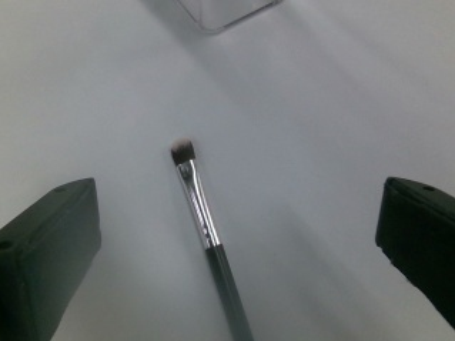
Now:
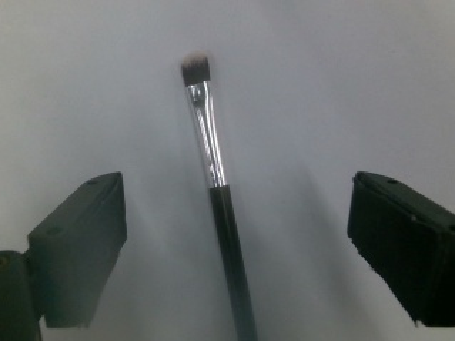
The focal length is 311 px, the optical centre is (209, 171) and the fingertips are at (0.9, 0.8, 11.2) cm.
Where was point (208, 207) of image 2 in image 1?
[204, 263]
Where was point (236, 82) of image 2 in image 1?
[217, 157]
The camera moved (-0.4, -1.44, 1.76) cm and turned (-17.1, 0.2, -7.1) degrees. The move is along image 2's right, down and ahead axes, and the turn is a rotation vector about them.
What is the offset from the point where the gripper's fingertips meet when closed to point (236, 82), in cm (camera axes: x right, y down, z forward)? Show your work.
In image 1: (217, 157)
Lens distortion: small
With the camera's turn undone = (217, 157) rotated by (17.1, -0.2, 7.1) degrees = (224, 61)
Parallax in y = 61 − 82 = -21 px
Pixels from centre = 61 − 171 = -110 px
Depth = (focal length × move down − pixels from centre × move ahead) / parallax = (311 × (-1.44) − (-110) × 1.76) / (-21) = (-447.84 − (-193.6)) / (-21) = -254.24 / (-21) = 12.1 cm
Right of the camera = (x − centre x) × depth / focal length = (236 − 209) × 12.1 / 311 = 1.1 cm
Down from the camera = (y − centre y) × depth / focal length = (82 − 171) × 12.1 / 311 = -3.5 cm
Offset = (right, down, depth) − fingertips = (1.1, -3.5, 12.1) − (0.9, 0.8, 11.2) = (0.2, -4.3, 0.9) cm
If I closed now, would that point be between the fingertips? no
